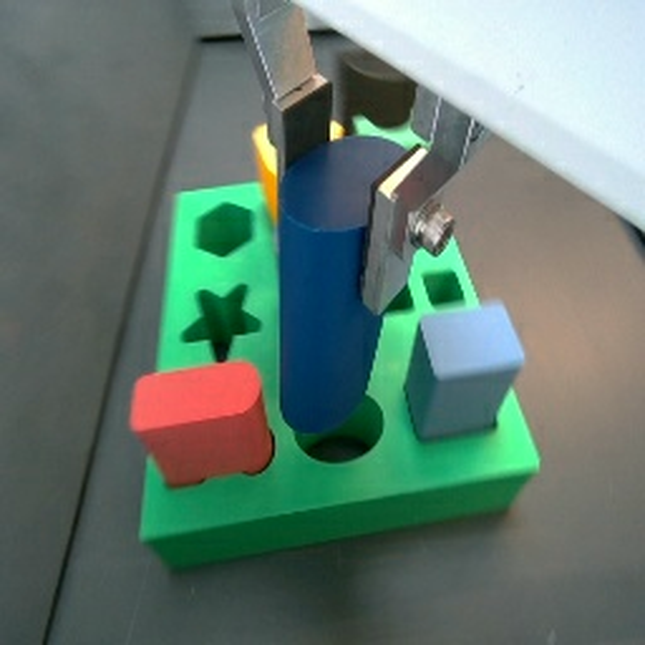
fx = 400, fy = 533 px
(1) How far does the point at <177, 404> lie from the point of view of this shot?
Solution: 19.4cm
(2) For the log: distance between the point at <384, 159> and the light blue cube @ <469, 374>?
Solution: 9.7cm
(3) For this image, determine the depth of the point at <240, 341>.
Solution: 27.5cm
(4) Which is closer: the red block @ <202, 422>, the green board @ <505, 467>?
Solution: The red block
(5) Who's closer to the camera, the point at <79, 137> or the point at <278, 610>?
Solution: The point at <278, 610>
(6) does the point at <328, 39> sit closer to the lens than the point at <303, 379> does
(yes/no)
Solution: No
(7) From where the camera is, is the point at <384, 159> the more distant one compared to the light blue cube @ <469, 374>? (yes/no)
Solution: No
